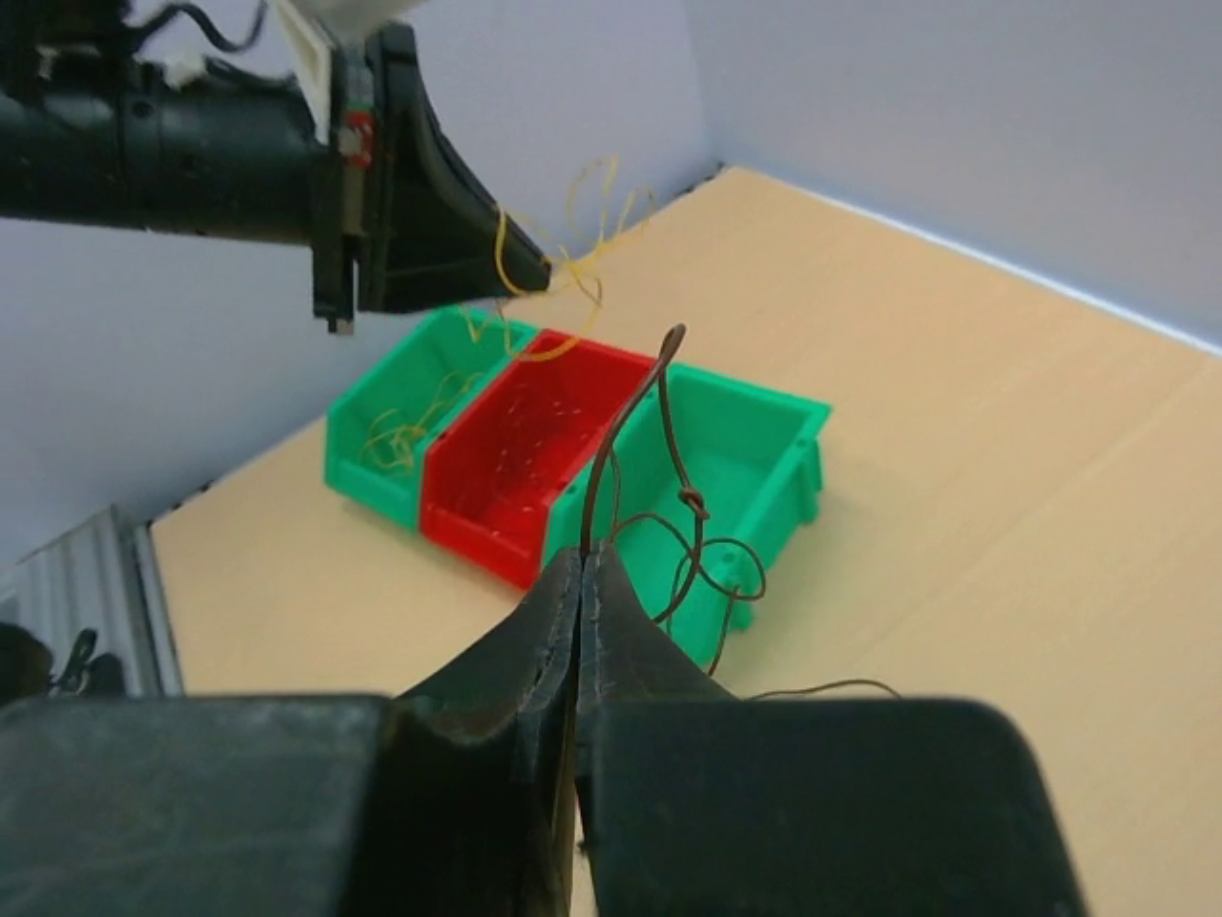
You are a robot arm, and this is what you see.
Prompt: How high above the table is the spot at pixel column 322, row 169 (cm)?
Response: 32.2 cm

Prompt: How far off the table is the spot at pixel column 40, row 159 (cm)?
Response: 35.0 cm

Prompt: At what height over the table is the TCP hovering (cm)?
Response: 29.3 cm

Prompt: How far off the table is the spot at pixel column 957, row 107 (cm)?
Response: 11.6 cm

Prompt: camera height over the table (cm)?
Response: 41.0 cm

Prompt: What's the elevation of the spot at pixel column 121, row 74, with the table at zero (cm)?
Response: 36.1 cm

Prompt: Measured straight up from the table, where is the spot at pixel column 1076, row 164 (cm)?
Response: 9.8 cm

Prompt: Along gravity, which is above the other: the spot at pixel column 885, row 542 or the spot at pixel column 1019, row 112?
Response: the spot at pixel column 1019, row 112

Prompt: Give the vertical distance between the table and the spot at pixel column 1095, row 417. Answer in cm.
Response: 0.0 cm

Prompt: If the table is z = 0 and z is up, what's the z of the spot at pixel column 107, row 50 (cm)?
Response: 36.7 cm

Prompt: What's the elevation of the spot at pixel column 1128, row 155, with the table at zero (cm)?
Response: 11.4 cm

